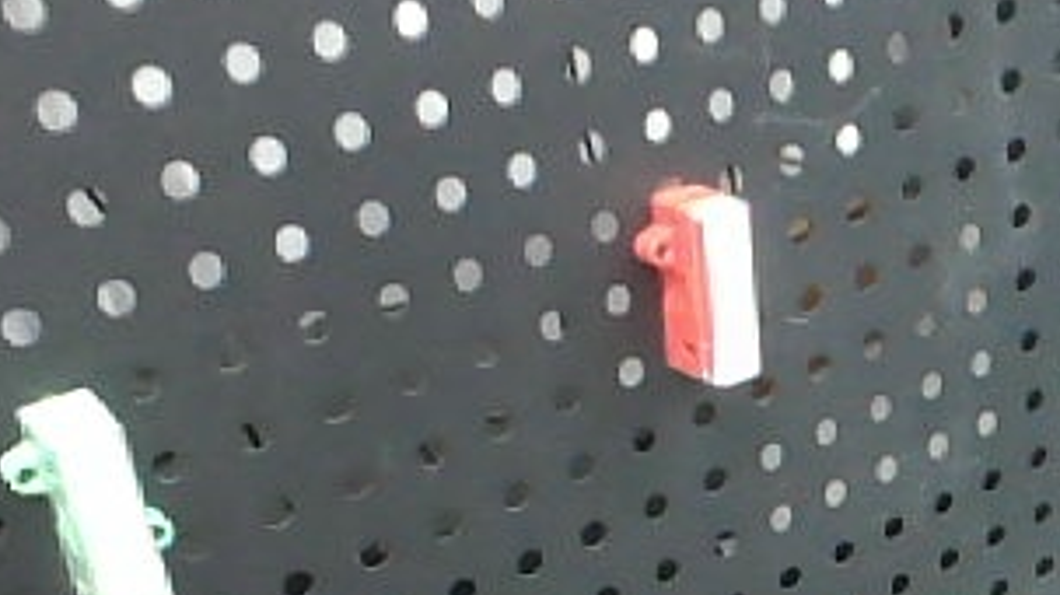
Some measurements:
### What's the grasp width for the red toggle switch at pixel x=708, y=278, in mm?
Around 20 millimetres.

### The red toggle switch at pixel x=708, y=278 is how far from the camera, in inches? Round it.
Around 13 inches.

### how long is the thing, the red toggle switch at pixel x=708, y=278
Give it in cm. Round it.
Around 4 centimetres.

